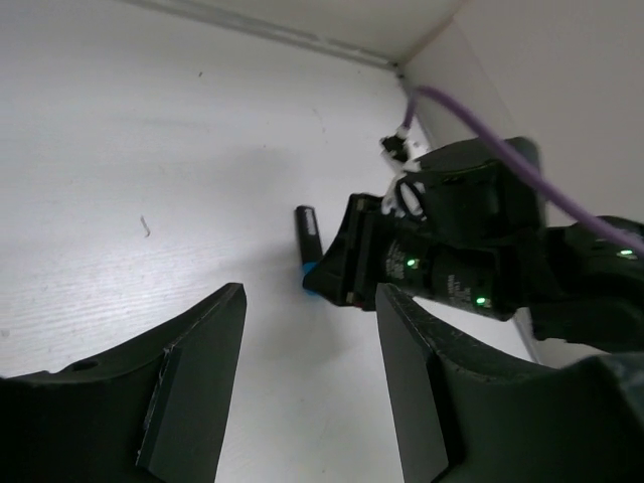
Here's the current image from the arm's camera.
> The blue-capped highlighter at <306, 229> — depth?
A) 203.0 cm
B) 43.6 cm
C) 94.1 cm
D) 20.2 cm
B) 43.6 cm
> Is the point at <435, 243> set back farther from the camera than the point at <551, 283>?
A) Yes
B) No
A) Yes
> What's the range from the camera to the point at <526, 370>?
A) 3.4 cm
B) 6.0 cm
B) 6.0 cm
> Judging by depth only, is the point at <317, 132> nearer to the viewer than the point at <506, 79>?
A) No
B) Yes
B) Yes
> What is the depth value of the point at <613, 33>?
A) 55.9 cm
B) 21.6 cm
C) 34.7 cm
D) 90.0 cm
A) 55.9 cm
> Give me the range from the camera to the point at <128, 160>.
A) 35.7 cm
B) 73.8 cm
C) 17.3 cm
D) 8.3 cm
A) 35.7 cm
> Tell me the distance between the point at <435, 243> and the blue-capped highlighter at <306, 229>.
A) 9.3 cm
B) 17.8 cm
B) 17.8 cm
